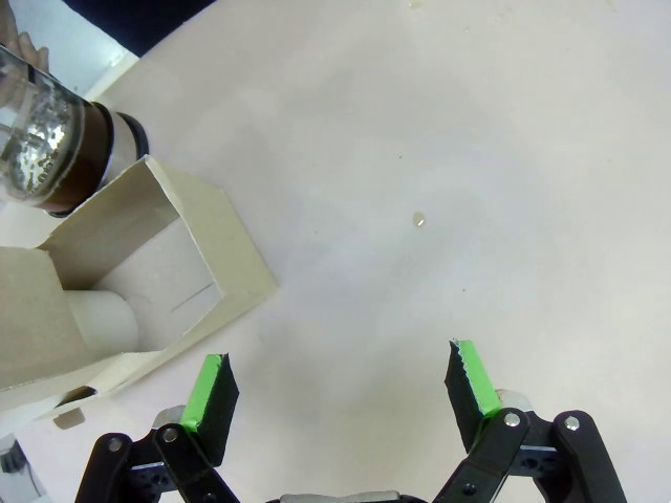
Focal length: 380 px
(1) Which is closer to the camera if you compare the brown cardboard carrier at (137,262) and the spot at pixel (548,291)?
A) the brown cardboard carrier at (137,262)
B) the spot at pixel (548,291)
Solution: B
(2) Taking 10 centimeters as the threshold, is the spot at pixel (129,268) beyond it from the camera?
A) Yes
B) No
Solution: A
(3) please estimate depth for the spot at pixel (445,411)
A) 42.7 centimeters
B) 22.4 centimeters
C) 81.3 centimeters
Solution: B
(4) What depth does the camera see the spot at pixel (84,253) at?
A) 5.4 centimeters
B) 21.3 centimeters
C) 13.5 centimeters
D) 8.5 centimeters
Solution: B
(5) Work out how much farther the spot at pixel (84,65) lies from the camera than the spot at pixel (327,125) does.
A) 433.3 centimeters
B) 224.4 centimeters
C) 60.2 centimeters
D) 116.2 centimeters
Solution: D
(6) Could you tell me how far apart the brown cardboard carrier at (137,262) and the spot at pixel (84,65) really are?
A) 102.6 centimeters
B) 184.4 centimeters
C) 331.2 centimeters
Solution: B
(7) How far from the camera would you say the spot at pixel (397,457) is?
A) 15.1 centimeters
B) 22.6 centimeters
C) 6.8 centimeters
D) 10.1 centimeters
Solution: B
